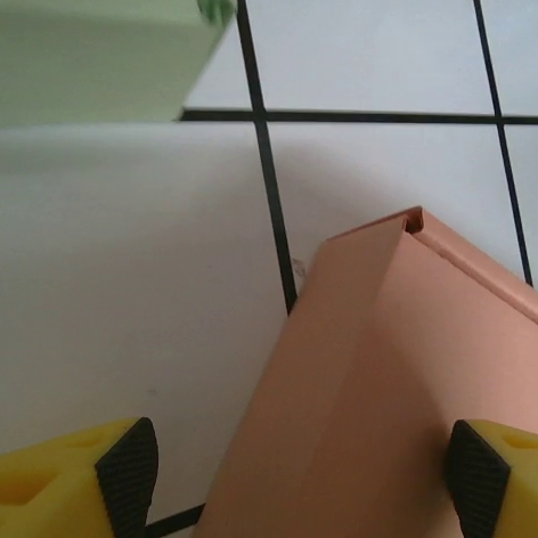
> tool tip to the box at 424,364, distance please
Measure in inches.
1.2 inches
